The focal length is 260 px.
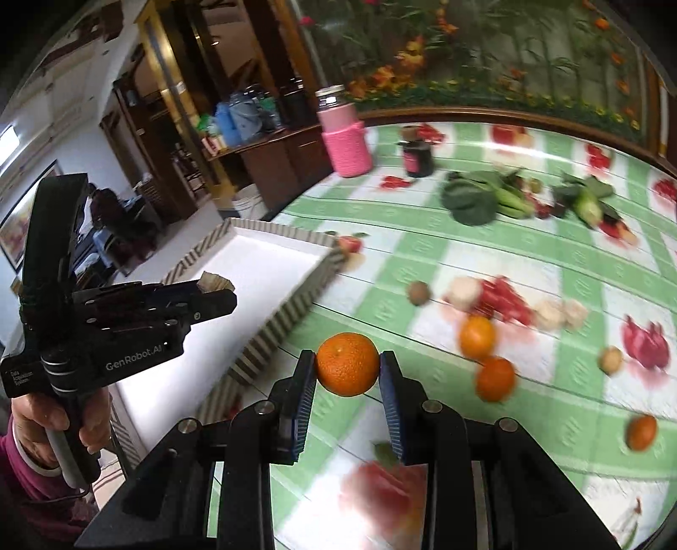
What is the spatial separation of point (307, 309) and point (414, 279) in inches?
4.51

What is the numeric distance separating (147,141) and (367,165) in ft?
11.96

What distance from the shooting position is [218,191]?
80.12 inches

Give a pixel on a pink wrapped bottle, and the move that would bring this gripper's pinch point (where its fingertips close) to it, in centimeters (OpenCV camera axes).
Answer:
[345, 138], offset (-0.1, -31.5, 28.6)

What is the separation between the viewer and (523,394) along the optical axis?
0.497 feet

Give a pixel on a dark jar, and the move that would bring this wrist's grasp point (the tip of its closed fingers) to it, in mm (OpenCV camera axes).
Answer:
(418, 158), offset (122, -261, 258)

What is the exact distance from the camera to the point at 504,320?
0.20 metres

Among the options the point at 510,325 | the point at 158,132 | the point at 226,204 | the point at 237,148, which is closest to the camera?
the point at 510,325

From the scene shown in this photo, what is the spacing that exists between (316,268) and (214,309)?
12.1 cm

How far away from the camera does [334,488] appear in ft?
0.47

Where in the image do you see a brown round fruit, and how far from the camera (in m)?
[419, 293], 0.226 m

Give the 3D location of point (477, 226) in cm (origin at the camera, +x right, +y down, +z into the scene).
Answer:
(16.5, -8.0, 28.8)

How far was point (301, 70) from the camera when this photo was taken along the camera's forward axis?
101.7 centimetres

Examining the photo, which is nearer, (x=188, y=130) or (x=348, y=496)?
(x=348, y=496)

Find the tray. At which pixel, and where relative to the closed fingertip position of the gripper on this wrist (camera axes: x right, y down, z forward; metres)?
[271,271], offset (-0.095, -0.062, 0.192)

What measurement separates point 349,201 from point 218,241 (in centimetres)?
22.5

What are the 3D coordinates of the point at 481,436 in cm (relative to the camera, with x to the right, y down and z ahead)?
(4.3, 4.6, 6.5)

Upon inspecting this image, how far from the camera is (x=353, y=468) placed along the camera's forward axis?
153 millimetres

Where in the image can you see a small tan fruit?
(612, 360)

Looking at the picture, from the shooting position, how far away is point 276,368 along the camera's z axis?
0.23 metres

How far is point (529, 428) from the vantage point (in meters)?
0.13

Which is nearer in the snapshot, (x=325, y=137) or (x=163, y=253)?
(x=325, y=137)
